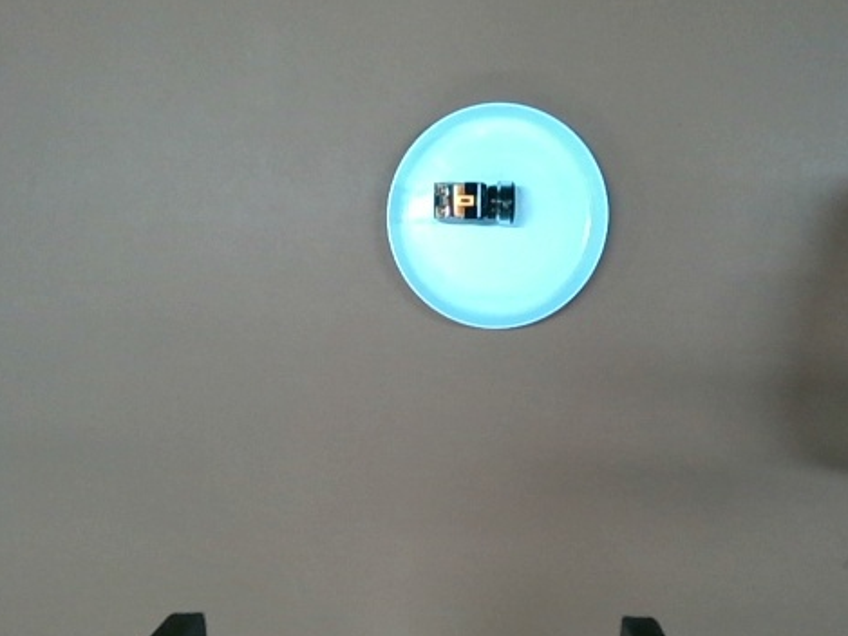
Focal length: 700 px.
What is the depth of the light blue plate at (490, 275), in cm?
57.8
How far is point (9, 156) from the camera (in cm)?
61.6
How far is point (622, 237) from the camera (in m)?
0.601
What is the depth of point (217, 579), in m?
0.680
